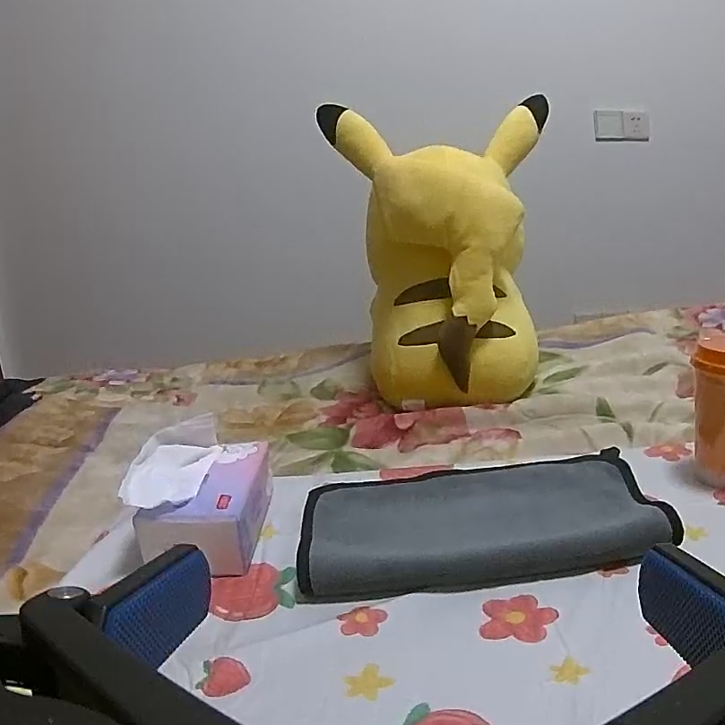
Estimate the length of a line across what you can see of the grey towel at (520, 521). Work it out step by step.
Actual size ≈ 29.9 cm
Opposite edges: (298, 550), (662, 503)
Size in the image = √((662 − 298)² + (550 − 503)²) = 367 px
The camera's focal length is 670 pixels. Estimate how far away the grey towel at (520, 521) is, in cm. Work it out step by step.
Distance from the camera = focal length × actual size ÷ size in the image = 670 × 29.9 ÷ 367 = 54.6 cm
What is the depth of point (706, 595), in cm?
10.8
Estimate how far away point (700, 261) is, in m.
1.97
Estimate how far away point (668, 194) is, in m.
1.90
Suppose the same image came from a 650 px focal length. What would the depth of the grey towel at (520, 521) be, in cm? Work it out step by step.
Distance from the camera = focal length × actual size ÷ size in the image = 650 × 29.9 ÷ 367 = 53.0 cm
